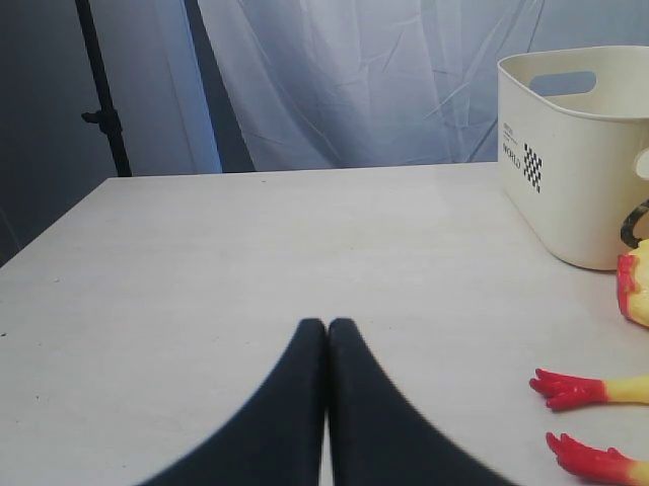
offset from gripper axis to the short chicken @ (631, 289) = 23.0 cm right, 11.0 cm down
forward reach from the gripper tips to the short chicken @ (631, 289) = 23.6 cm
